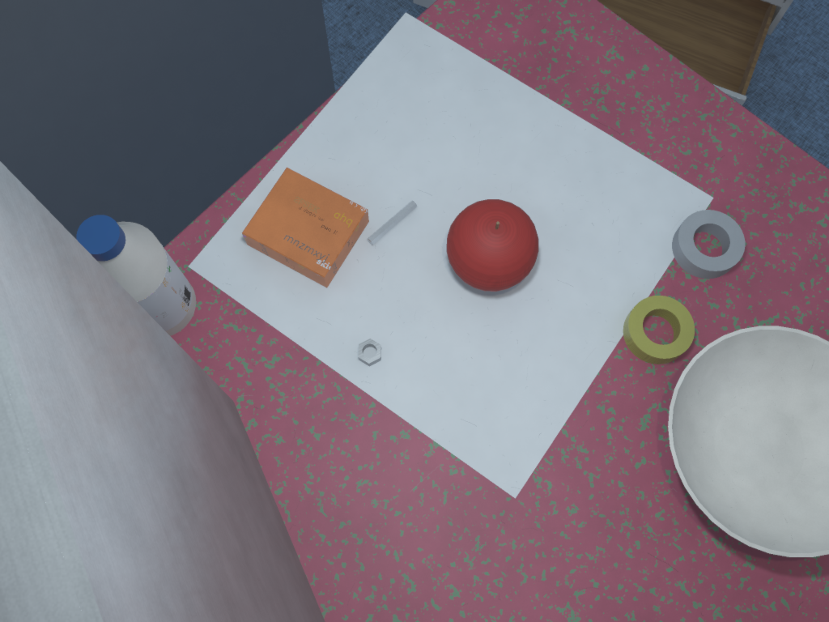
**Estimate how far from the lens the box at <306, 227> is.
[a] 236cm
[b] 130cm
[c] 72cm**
[c] 72cm

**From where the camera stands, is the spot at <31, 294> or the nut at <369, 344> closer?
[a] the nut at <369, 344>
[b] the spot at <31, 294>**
[b] the spot at <31, 294>

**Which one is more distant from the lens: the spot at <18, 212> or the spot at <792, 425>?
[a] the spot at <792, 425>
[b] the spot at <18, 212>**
[a] the spot at <792, 425>

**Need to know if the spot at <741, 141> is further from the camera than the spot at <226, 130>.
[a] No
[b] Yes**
[a] No

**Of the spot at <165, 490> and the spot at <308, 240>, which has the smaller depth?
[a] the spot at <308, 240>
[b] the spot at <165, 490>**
[b] the spot at <165, 490>

